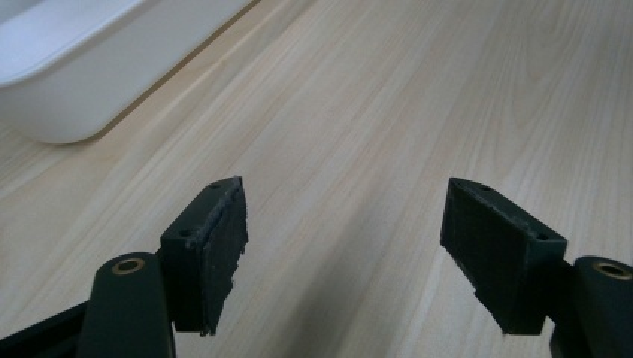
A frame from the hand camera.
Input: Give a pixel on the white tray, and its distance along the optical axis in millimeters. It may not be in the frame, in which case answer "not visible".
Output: [90, 90], 141mm
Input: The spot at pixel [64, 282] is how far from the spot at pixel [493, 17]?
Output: 298mm
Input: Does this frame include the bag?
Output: No
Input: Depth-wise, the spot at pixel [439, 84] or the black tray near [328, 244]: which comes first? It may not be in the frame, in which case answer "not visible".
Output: not visible
